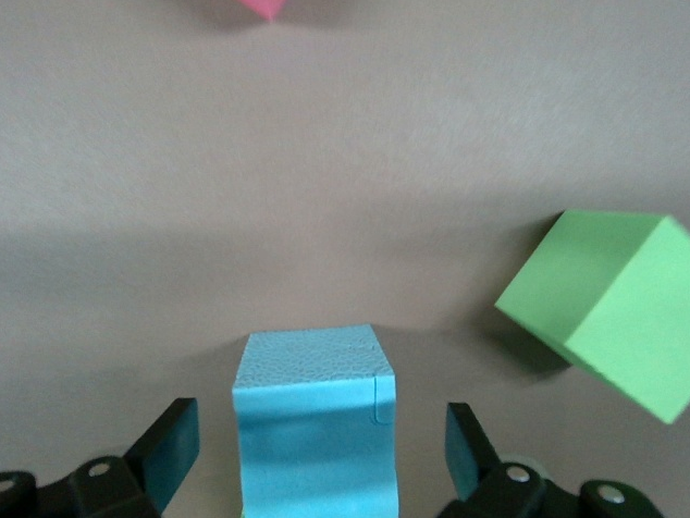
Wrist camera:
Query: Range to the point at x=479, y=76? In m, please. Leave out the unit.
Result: 0.193
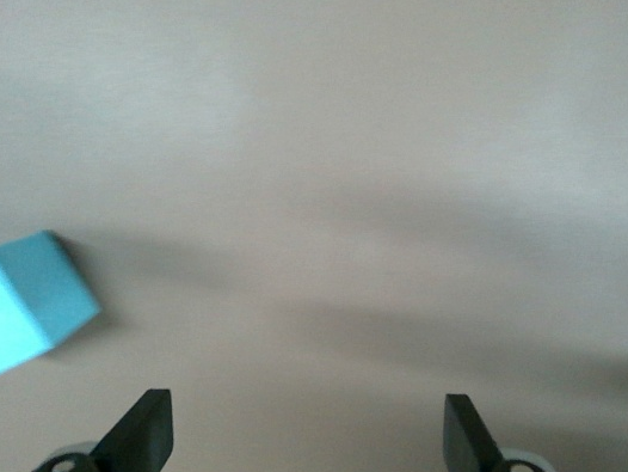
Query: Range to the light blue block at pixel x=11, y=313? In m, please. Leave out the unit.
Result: 0.252
